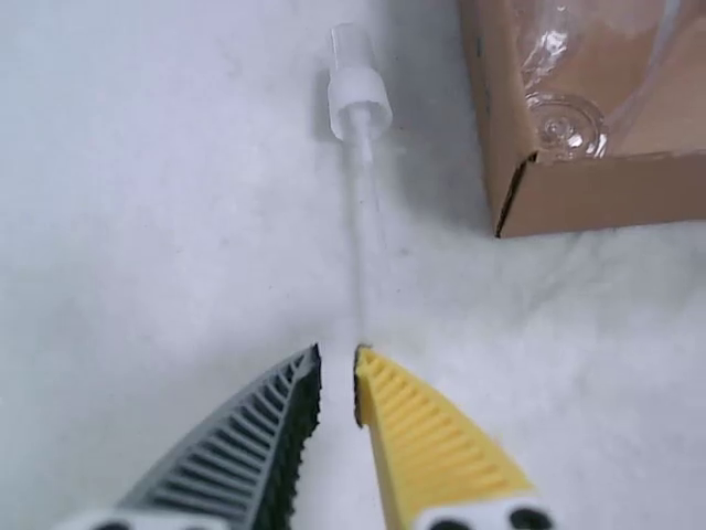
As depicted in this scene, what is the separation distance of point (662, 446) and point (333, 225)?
0.418 feet

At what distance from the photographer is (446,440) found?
0.098 meters

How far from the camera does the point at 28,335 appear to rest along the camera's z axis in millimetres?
178

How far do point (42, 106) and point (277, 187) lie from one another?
0.359 feet

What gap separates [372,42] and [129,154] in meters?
0.107

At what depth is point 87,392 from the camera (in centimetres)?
17.0

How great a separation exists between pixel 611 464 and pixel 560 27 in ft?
0.515

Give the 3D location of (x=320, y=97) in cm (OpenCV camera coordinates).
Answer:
(-0.9, -6.5, 20.1)

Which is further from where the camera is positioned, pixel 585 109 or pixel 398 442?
pixel 585 109

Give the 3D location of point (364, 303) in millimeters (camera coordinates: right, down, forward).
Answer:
(7, 15, 174)

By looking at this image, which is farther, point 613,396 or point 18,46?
point 18,46

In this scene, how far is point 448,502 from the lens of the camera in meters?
0.084

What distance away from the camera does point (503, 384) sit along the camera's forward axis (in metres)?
0.164

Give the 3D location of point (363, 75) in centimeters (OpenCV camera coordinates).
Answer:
(0.7, -7.0, 18.9)

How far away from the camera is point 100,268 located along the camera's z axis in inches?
7.19

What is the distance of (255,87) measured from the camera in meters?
0.201

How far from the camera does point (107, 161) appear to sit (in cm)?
19.6

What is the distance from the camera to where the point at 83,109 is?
0.206 m

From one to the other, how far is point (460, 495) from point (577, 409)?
0.093 metres

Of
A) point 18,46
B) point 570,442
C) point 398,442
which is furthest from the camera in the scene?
point 18,46

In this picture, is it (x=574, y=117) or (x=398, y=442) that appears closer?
(x=398, y=442)

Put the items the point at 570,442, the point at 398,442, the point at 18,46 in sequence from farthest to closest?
1. the point at 18,46
2. the point at 570,442
3. the point at 398,442
